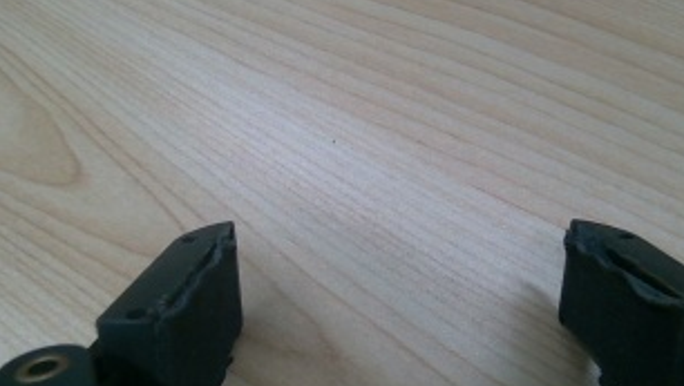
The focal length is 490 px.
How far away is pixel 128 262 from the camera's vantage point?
114 millimetres

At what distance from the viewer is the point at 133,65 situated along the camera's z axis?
0.488 ft

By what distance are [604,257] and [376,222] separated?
54 millimetres

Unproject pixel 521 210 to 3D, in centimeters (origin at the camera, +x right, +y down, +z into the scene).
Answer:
(4.5, 0.4, 11.8)

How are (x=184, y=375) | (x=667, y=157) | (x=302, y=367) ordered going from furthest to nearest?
1. (x=667, y=157)
2. (x=302, y=367)
3. (x=184, y=375)

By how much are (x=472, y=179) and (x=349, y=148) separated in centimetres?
3.3

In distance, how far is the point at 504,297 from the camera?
0.348ft

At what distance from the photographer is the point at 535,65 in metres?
0.14

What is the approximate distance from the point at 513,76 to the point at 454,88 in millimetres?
18

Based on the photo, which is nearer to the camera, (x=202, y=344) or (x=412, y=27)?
(x=202, y=344)

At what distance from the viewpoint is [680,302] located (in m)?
0.06

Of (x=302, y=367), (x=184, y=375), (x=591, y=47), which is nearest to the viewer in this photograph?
(x=184, y=375)

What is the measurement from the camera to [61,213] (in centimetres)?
12.1

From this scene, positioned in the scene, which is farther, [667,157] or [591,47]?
[591,47]

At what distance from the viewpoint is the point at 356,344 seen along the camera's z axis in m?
0.10

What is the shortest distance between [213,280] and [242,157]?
0.191 feet

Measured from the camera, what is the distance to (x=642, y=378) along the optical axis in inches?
2.55

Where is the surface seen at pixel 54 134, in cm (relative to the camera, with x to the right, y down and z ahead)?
(-7.8, -1.6, 13.5)

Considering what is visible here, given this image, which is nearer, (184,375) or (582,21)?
(184,375)

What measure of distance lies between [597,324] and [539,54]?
0.10 meters

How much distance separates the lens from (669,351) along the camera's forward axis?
0.06m

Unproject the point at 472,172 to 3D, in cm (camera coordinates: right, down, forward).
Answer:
(3.4, -0.5, 12.5)

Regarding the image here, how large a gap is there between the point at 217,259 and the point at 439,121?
0.08 metres
